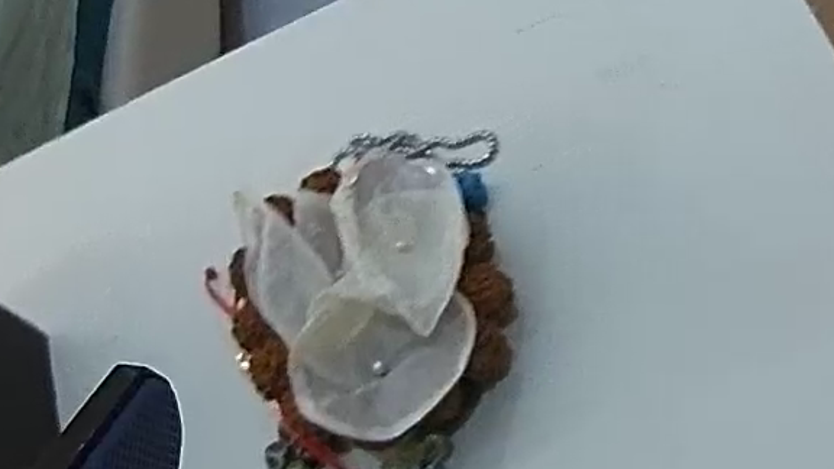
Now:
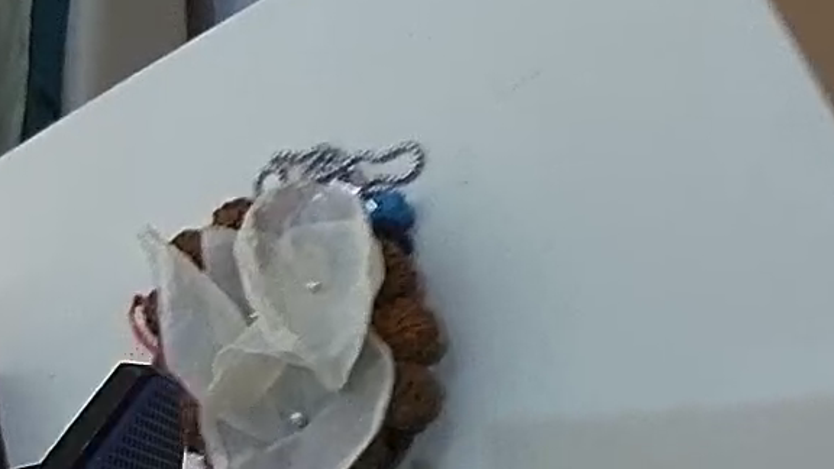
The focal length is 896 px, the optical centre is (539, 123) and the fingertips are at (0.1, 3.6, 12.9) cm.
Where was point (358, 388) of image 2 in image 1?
[442, 338]
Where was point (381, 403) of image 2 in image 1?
[463, 352]
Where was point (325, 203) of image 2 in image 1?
[412, 175]
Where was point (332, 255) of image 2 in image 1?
[419, 220]
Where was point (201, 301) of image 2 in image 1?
[294, 255]
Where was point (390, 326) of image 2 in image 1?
[472, 285]
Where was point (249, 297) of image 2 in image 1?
[346, 250]
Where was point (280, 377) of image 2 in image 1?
[364, 327]
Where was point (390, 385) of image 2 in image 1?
[472, 337]
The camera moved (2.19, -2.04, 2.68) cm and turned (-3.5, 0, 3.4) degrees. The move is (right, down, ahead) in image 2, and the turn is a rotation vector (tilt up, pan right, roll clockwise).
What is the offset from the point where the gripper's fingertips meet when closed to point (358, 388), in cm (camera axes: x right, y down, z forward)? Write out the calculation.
In image 1: (442, 338)
Lens distortion: small
With the camera's turn undone = (442, 338) rotated by (3.5, 0, -3.4) degrees = (454, 286)
Parallax in y = 286 - 388 = -102 px
Pixels from centre = 286 - 123 = 163 px
Depth = (focal length * move down - pixels from centre * move ahead) / parallax = (896 * (-2.04) - 163 * 2.68) / (-102) = (-1827.84 - 436.84) / (-102) = -2264.68 / (-102) = 22.2 cm
Right of the camera: about -4.7 cm
Down from the camera: about 6.9 cm
Offset = (right, down, depth) - fingertips = (-4.7, 6.9, 22.2) - (0.1, 3.6, 12.9) = (-4.8, 3.3, 9.3) cm
Would closing now pinch that exact spot? no
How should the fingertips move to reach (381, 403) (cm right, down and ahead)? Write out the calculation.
In image 1: (463, 352)
Lens distortion: small
With the camera's turn undone = (463, 352) rotated by (3.5, 0, -3.4) degrees = (476, 299)
Parallax in y = 299 - 403 = -104 px
Pixels from centre = 299 - 123 = 176 px
Depth = (focal length * move down - pixels from centre * move ahead) / parallax = (896 * (-2.04) - 176 * 2.68) / (-104) = (-1827.84 - 471.68) / (-104) = -2299.52 / (-104) = 22.1 cm
Right of the camera: about -4.1 cm
Down from the camera: about 7.2 cm
Offset = (right, down, depth) - fingertips = (-4.1, 7.2, 22.1) - (0.1, 3.6, 12.9) = (-4.2, 3.6, 9.2) cm
Would closing now pinch that exact spot? no
